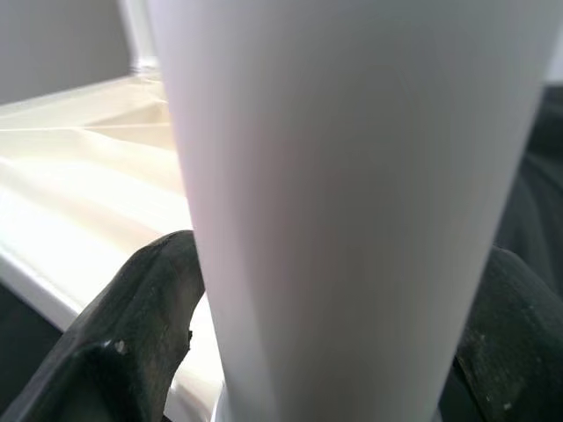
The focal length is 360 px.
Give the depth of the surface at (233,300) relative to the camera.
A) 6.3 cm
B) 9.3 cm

A

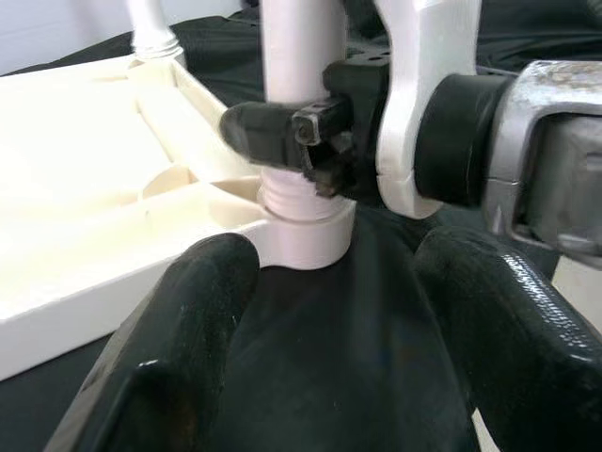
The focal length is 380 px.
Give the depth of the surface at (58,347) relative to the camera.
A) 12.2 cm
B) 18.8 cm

B

